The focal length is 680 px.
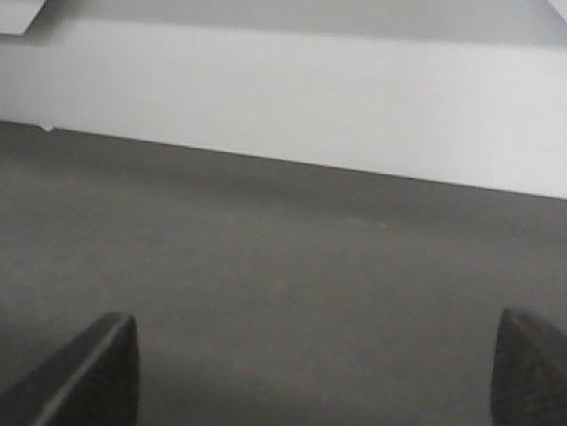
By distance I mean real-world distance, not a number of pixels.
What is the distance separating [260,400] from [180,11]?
574 millimetres

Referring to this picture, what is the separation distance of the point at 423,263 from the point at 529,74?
0.825 feet

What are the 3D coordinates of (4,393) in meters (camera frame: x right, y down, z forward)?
(-0.035, 0.023, 0.090)

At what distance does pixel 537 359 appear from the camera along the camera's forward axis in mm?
101

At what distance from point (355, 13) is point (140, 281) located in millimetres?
384

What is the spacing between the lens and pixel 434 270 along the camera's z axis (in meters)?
0.537

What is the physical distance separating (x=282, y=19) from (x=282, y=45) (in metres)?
0.029

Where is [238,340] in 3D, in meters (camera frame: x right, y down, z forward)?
(-0.028, 0.083, 0.444)

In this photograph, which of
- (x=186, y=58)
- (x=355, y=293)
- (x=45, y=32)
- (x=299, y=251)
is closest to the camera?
(x=355, y=293)

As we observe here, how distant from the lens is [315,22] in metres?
0.750

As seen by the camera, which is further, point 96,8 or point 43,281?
point 96,8

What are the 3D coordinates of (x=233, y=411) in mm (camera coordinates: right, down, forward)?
(-27, 108, 376)

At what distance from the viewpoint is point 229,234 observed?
610 millimetres

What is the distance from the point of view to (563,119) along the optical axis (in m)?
0.667

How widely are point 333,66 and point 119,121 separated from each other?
1.079ft

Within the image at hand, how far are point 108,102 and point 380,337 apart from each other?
0.613 m

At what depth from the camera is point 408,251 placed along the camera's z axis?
571 millimetres

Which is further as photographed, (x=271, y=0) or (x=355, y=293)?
(x=271, y=0)

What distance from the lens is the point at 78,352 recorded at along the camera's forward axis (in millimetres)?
100

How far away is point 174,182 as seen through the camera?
751 mm

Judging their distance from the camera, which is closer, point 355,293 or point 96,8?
point 355,293

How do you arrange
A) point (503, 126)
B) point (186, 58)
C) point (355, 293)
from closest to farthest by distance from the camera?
point (355, 293) < point (503, 126) < point (186, 58)

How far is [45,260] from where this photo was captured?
0.563 metres
